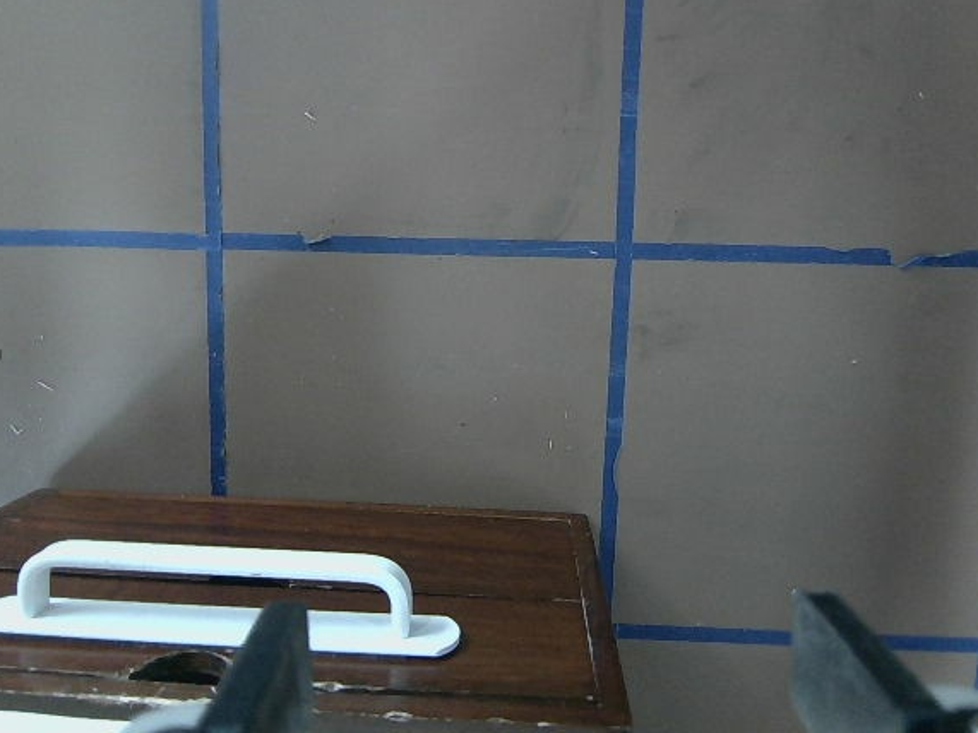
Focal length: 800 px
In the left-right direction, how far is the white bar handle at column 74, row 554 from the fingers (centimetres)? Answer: 18.4 cm left to line up with the white bar handle at column 74, row 554.
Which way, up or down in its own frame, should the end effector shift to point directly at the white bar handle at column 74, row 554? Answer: In the end effector's frame, the vertical direction toward the white bar handle at column 74, row 554 is down.
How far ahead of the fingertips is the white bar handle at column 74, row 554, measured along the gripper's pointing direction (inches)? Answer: Roughly 6.4 in ahead of the tips.
